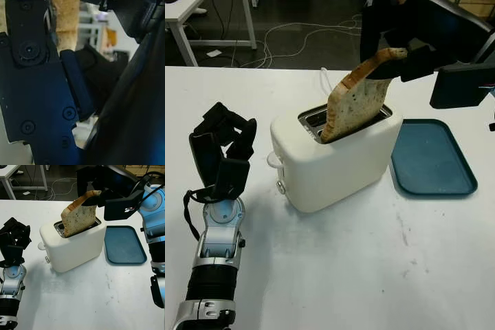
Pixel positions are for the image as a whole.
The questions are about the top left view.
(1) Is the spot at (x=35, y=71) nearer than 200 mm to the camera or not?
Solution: yes
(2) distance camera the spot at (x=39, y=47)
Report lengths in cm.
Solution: ~8.0 cm
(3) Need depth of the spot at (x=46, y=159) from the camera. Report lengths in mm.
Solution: ~72 mm
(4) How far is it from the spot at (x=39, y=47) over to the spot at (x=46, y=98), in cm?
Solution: ~1.8 cm
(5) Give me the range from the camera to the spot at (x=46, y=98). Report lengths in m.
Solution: ~0.076 m
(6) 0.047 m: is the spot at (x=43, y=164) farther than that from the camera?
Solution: yes
